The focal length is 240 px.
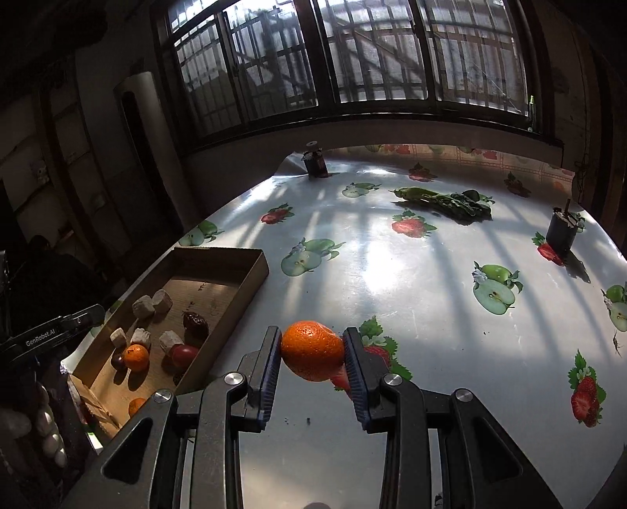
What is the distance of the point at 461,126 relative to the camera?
0.851m

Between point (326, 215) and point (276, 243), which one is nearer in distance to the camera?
point (276, 243)

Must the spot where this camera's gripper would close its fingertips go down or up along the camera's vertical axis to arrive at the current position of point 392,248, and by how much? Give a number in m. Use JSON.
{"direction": "up", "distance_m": 0.069}

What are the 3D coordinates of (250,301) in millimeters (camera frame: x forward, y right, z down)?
(305, -76, 41)

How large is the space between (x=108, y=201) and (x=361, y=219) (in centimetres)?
198.5

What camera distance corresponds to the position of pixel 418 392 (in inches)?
2.79

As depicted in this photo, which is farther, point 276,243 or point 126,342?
point 276,243

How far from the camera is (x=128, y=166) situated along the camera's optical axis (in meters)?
1.383

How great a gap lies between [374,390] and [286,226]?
0.394 m

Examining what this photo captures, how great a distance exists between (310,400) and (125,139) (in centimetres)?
215.3

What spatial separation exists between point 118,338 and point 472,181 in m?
0.785

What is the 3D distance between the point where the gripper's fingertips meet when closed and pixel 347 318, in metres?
0.132

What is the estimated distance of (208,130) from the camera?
1.725m

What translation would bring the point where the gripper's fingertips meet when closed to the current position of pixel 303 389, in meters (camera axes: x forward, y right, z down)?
(0.071, -0.006, 0.072)

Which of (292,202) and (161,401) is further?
(292,202)

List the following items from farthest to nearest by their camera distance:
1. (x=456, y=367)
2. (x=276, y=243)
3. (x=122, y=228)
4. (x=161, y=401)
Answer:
(x=122, y=228) > (x=276, y=243) > (x=456, y=367) > (x=161, y=401)

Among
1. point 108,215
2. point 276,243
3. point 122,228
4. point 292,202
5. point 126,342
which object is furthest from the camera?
point 122,228

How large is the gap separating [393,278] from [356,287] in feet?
0.163

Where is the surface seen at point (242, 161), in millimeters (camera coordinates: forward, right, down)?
(1558, -485, -788)

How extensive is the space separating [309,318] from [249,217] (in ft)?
1.101

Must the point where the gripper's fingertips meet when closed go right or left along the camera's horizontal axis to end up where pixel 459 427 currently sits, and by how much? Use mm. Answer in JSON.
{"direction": "right", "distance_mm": 45}

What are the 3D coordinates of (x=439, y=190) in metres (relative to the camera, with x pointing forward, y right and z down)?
(0.457, 0.288, -0.179)

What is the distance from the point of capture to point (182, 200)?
1.760 m

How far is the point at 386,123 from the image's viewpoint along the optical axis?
102.9 cm

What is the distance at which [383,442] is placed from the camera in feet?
0.484

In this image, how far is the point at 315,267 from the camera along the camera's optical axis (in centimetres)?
33.2

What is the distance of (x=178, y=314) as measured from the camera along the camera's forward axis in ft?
0.997
